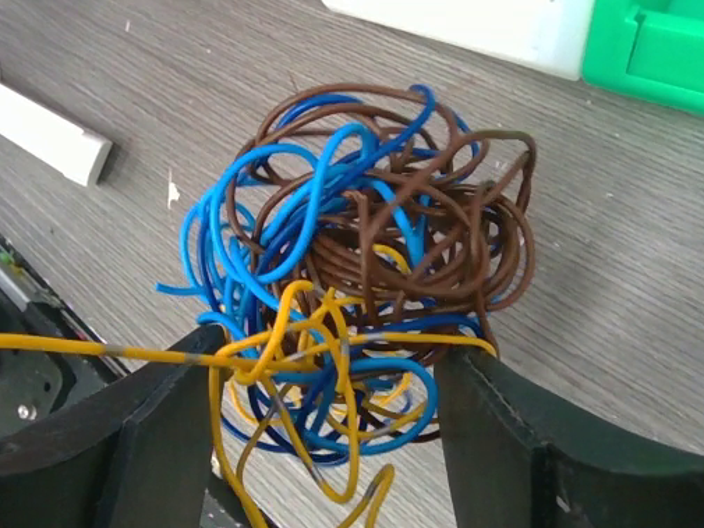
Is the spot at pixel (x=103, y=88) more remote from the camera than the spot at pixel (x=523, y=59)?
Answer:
yes
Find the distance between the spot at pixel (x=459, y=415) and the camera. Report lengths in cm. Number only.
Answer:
12.0
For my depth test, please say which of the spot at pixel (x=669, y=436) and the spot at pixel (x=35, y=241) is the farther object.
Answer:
spot at pixel (x=35, y=241)
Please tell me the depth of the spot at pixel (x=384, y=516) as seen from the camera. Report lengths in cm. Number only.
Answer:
26.1
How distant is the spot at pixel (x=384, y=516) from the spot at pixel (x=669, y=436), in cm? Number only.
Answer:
11.9
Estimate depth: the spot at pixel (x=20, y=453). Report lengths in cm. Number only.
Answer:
7.0
